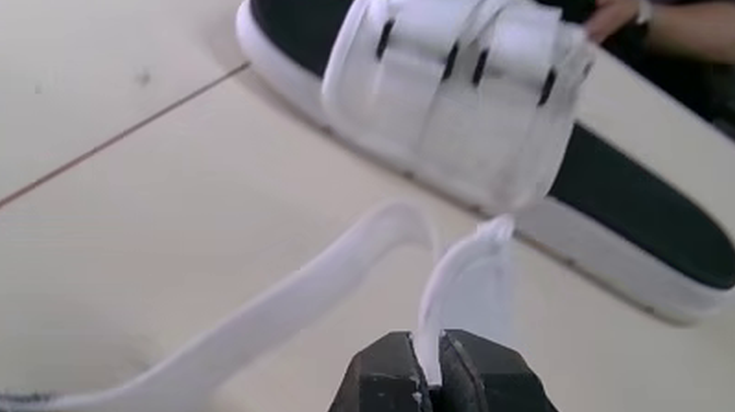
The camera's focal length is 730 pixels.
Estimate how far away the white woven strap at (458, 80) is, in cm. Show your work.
Physical size ≈ 10.1 cm
Edges: (345, 24), (570, 136)
Apparent size = √((570 - 345)² + (136 - 24)²) = 251 px
Distance from the camera = focal length × physical size / apparent size = 730 × 10.1 / 251 = 29.4 cm
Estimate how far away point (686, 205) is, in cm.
35.8
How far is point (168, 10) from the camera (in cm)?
31.6
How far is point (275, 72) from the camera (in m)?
0.30
